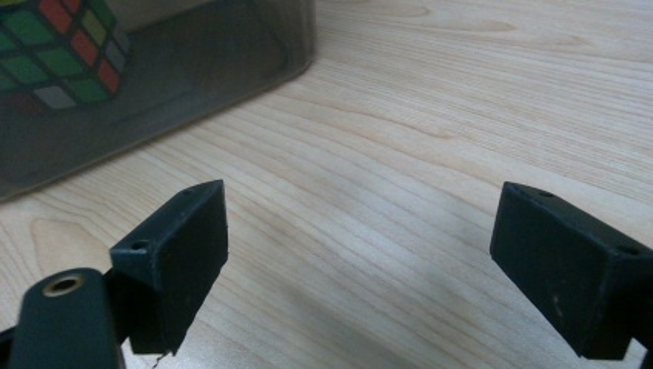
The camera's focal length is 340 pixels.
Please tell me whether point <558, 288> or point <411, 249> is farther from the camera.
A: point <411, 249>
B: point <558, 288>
A
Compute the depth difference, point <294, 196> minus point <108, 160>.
-0.026 m
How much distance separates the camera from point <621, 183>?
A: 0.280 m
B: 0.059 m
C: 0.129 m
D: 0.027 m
C
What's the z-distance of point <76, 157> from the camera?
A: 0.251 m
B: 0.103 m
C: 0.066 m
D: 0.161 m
D
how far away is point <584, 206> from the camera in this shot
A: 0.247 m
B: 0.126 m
B
